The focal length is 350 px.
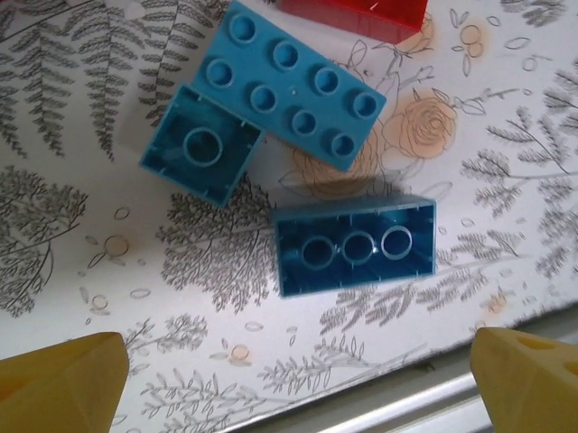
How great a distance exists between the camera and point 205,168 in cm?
12.3

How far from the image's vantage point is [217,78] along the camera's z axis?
0.383 ft

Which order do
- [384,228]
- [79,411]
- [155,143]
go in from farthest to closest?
[384,228] > [155,143] > [79,411]

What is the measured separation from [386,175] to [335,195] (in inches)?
0.98

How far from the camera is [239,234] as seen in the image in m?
0.150

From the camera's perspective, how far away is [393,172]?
0.156m

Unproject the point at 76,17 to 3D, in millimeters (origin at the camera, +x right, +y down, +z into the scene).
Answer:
(-77, -71, 123)

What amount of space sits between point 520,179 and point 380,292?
8.6 centimetres

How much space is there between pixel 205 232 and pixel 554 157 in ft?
0.549

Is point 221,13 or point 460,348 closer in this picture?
point 221,13

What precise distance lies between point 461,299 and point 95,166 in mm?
177

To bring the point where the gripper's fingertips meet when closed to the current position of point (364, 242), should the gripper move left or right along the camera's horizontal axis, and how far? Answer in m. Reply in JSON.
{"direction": "right", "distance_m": 0.027}

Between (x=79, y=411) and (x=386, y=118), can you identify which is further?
(x=386, y=118)

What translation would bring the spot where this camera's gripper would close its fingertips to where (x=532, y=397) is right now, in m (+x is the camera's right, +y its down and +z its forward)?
(0.047, 0.003, -0.022)

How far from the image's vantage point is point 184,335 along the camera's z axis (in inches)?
6.11

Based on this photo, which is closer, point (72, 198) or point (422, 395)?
point (72, 198)

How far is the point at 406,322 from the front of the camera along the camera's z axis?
17.3 cm

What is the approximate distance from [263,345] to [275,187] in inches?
2.92

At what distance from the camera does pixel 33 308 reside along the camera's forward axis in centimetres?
14.2

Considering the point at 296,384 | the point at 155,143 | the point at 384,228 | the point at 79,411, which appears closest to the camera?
the point at 79,411

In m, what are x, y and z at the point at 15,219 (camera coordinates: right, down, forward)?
(-0.106, 0.001, 0.134)

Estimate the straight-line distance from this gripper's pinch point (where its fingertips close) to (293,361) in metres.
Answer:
0.081

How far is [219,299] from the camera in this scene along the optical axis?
15.4 centimetres

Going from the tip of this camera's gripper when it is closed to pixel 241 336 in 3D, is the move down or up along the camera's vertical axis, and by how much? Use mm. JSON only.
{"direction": "down", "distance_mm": 20}

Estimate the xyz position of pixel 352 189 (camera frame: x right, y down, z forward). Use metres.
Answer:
(0.026, -0.012, 0.154)

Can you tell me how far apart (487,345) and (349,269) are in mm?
62

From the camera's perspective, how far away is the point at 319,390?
17.3 centimetres
